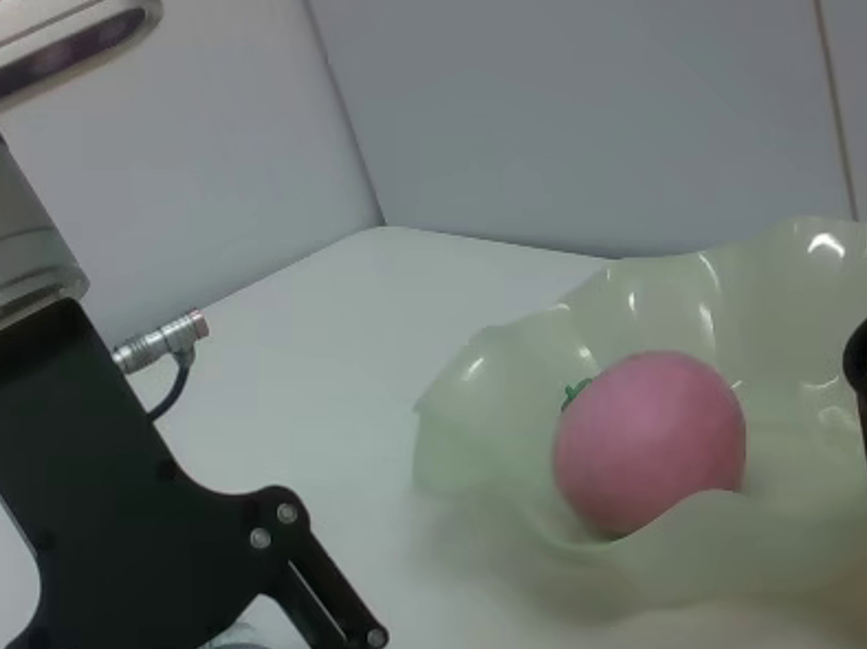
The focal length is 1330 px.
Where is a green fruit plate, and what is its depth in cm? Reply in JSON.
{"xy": [505, 394], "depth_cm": 52.2}
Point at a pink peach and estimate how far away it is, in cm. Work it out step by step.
Location: (648, 441)
Edges: (553, 478), (739, 399)
Apparent size = sqrt((739 - 553)**2 + (478 - 399)**2) = 202 px
Actual size ~ 6.8 cm
Distance = focal length * actual size / apparent size = 1330 * 6.8 / 202 = 44.8 cm
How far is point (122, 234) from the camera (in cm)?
86.6
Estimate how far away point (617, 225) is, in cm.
71.7
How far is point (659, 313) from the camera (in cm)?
54.2
